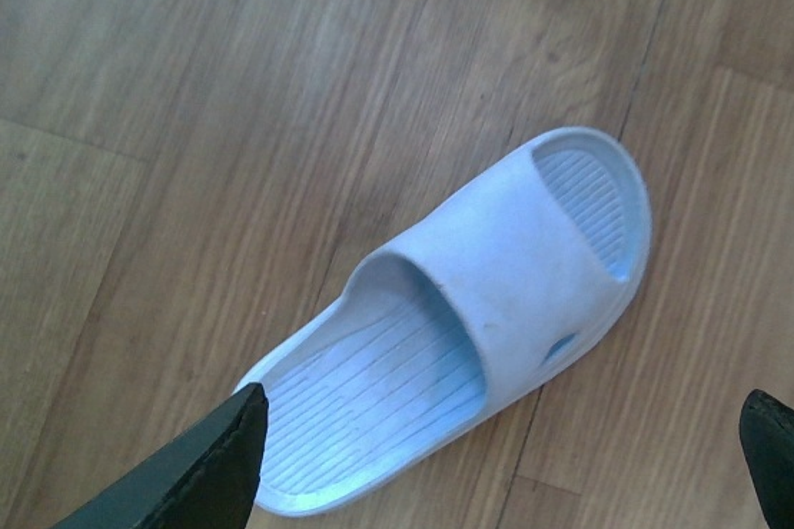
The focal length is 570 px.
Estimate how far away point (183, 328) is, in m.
0.285
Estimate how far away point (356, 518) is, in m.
0.279
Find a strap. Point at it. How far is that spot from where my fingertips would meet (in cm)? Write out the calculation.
Where the fingertips would meet: at (502, 405), depth ≈ 10.0 cm
Strap: at (487, 272), depth ≈ 23.3 cm
Forward = object depth − fingertip depth = 23.3 − 10.0 = 13.3 cm
Right of the fingertips ≈ 0.4 cm
Down from the fingertips ≈ -2.4 cm
Total distance = √(forward² + right² + down²) = √(13.3² + 0.4² + (-2.4)²) = 13.5 cm
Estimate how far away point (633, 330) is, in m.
0.293
